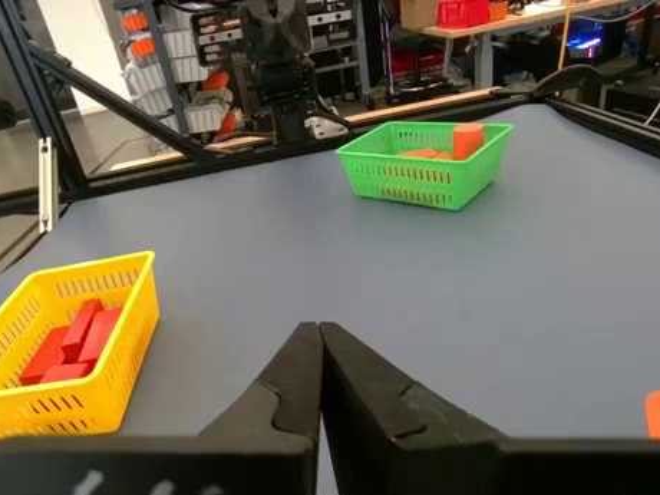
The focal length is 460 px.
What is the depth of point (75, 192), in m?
0.734
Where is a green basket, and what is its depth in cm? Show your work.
Pixel: (421, 182)
Opposite edges: (343, 164), (499, 167)
Span in the image = √((499 - 343)² + (167 - 164)²) = 156 px
Physical span ≈ 15.8 cm
Depth = focal length · physical span / span in the image = 460 · 15.8 / 156 = 46.6 cm
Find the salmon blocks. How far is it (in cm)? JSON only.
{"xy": [467, 139], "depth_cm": 46.6}
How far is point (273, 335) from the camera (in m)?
0.337
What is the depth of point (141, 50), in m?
2.581
